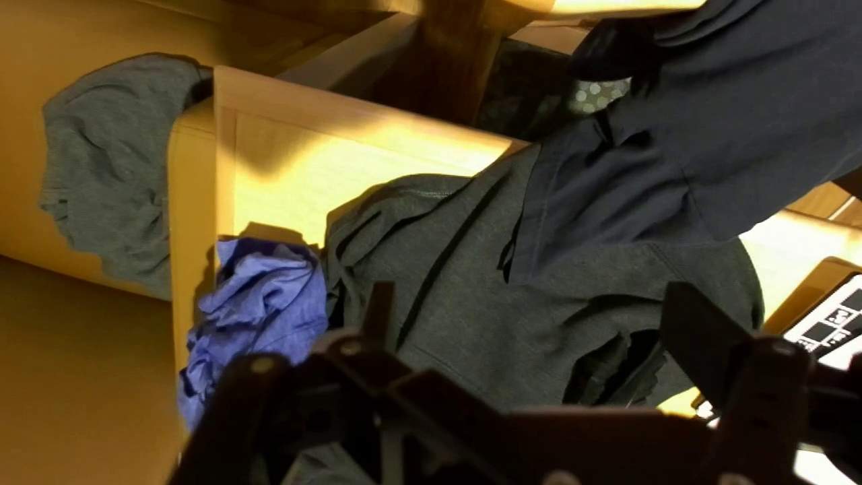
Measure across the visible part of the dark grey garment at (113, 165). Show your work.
Actual size ≈ 29.6 cm
Endpoints: (97, 255), (134, 56)
Size in pixels = √((134 − 97)² + (255 − 56)²) = 202 px
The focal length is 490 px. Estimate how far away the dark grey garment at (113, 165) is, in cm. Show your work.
Distance from the camera = focal length × actual size / size in pixels = 490 × 29.6 / 202 = 71.8 cm
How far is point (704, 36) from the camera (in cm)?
25.4
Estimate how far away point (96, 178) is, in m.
0.665
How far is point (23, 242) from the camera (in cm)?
90.4
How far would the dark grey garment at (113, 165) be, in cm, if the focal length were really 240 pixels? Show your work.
Distance from the camera = focal length × actual size / size in pixels = 240 × 29.6 / 202 = 35.2 cm
